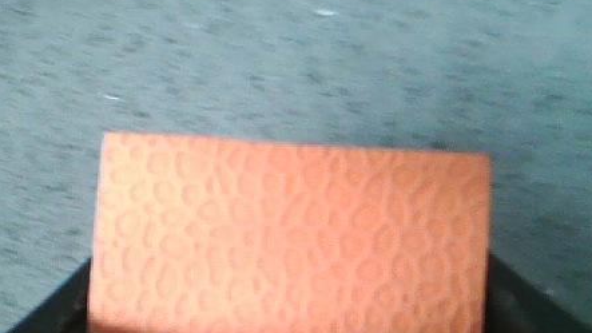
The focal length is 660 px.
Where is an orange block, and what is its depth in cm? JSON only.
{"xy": [285, 296], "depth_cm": 8.4}
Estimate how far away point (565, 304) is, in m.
0.206
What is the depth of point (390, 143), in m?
0.232
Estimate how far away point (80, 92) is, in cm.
26.0
